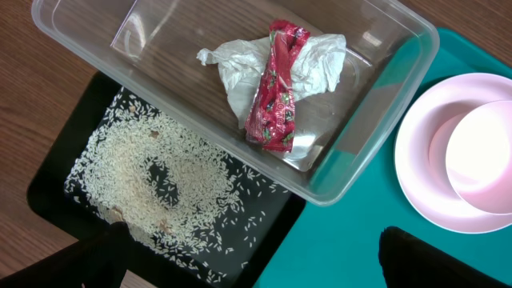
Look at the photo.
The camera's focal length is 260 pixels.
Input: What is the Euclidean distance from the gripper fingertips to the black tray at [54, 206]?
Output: 0.323 metres
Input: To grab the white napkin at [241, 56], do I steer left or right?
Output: left
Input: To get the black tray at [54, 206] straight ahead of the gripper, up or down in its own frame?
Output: down
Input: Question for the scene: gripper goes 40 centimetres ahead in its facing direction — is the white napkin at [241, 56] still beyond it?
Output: no
